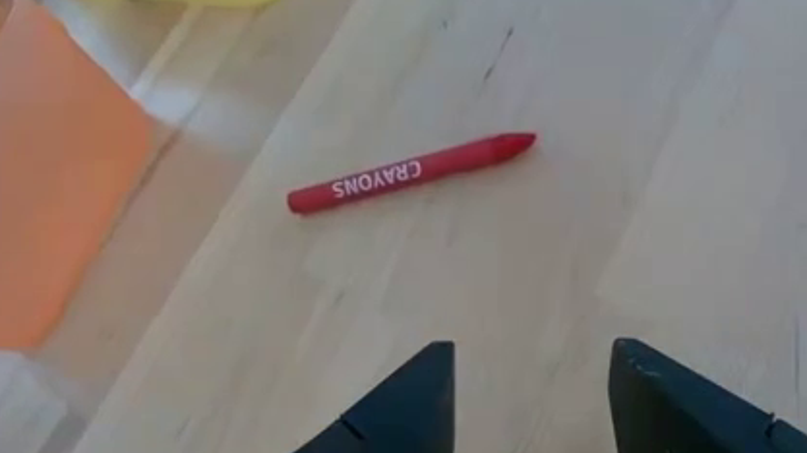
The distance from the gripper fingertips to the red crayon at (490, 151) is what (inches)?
4.1 inches from the fingertips.
